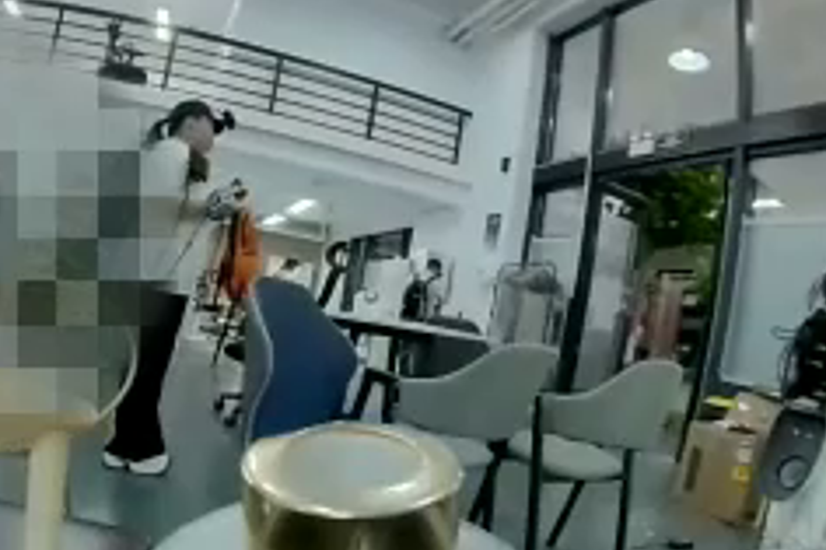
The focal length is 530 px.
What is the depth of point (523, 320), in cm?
502.9
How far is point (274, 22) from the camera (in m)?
5.488
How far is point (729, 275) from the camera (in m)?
3.606
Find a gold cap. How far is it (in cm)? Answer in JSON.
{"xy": [355, 520], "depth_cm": 5.7}
